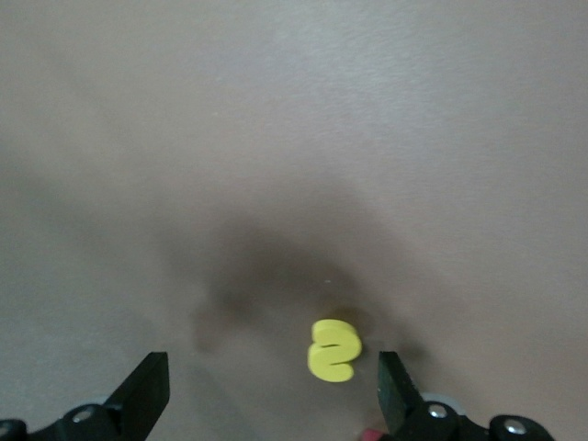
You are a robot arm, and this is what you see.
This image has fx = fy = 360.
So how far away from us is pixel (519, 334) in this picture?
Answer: I'd estimate 14.8 cm.
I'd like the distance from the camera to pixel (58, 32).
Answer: About 13.2 cm.
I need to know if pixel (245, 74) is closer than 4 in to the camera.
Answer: no
